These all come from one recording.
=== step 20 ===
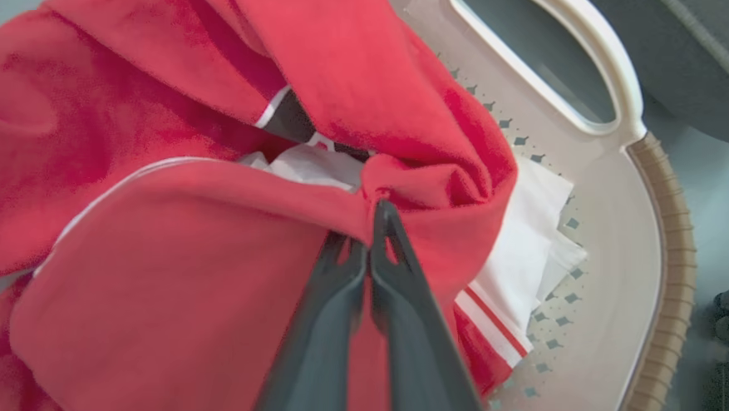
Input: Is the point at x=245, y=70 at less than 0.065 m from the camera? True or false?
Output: False
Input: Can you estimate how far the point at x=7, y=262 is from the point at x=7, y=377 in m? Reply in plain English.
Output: About 0.038 m apart.
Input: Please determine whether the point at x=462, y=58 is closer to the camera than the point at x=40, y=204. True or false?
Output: False
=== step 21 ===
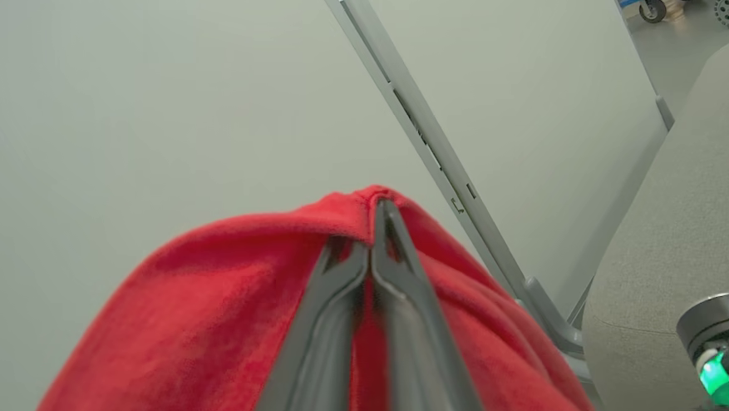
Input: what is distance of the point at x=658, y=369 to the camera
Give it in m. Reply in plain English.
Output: Depth: 0.491 m.
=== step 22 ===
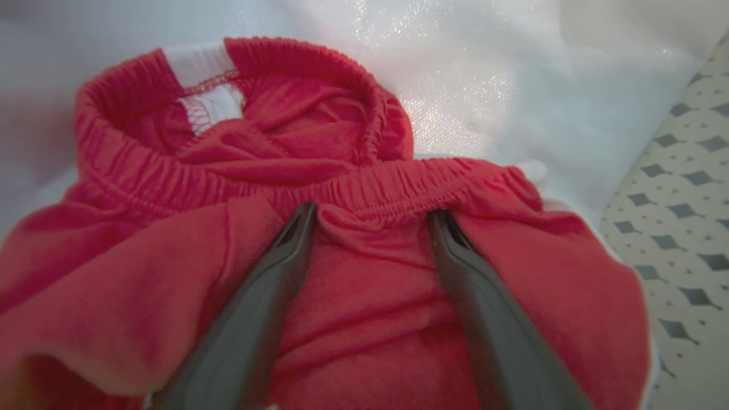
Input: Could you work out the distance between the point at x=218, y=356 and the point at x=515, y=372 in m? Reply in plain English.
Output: Roughly 0.062 m in a straight line.
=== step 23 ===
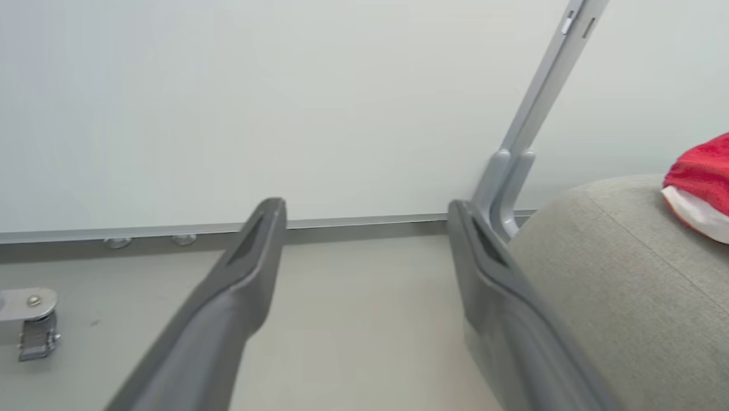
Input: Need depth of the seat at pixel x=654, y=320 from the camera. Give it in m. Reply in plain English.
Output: Around 0.405 m.
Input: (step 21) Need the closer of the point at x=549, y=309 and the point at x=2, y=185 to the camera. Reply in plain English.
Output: the point at x=2, y=185
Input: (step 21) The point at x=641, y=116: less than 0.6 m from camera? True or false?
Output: False
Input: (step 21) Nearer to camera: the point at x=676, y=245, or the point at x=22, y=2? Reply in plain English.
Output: Should be the point at x=22, y=2.
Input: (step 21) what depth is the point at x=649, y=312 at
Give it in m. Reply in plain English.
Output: About 0.503 m.
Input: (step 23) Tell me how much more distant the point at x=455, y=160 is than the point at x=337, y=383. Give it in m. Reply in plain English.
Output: Depth difference is 0.175 m.
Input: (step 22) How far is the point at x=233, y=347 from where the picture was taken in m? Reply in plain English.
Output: I'd estimate 0.060 m.
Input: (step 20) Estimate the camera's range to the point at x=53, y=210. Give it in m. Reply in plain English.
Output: 0.140 m.
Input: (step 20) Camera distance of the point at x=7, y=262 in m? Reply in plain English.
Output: I'd estimate 0.135 m.
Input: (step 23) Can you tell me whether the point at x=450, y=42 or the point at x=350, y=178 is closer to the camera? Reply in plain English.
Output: It looks like the point at x=450, y=42 is nearer.
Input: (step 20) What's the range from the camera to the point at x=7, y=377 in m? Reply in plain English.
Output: Maybe 0.131 m.
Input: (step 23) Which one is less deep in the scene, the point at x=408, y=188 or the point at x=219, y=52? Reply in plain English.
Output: That would be the point at x=219, y=52.
